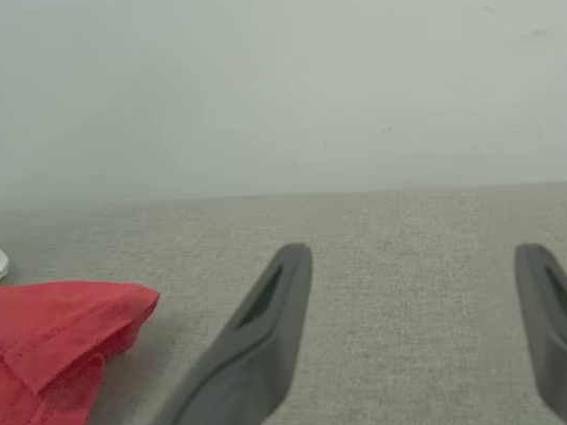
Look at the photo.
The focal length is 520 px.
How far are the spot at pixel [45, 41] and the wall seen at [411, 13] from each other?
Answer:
384 mm
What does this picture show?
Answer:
A robot gripper's two grey fingers reach over a plain grey surface in front of a pale wall, with a piece of red cloth at the left.
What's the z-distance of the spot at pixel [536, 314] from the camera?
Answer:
82 mm
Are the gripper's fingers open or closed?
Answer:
The gripper's fingers are open, with a wide gap between them.
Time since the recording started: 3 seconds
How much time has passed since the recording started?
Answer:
3 seconds have passed since the recording started.
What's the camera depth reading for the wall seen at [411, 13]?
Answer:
500 mm
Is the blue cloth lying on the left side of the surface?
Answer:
There is a cloth on the left, but it is red, not blue.
